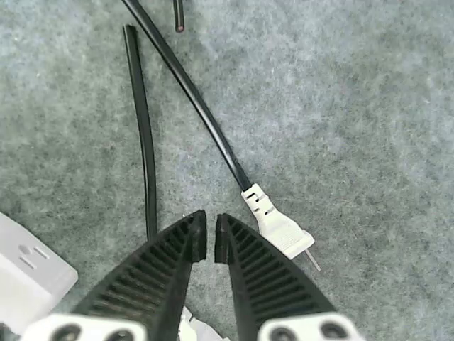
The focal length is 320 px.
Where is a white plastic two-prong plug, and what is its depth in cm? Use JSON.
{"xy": [278, 227], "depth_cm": 15.4}
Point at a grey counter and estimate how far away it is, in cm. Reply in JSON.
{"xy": [355, 106], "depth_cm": 16.3}
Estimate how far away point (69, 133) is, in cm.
14.7
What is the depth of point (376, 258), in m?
0.173
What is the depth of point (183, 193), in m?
0.156
